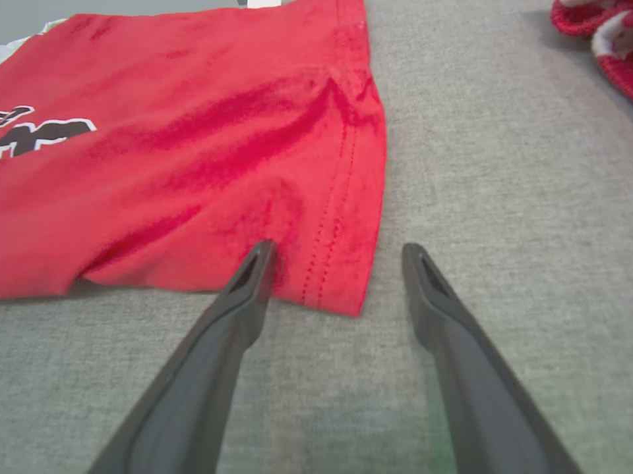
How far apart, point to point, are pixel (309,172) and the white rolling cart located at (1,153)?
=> This image doesn't seem to have a white rolling cart in it.
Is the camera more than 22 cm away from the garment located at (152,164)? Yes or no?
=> No.
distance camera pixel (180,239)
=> Approximately 11.7 cm.
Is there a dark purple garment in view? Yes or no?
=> No.
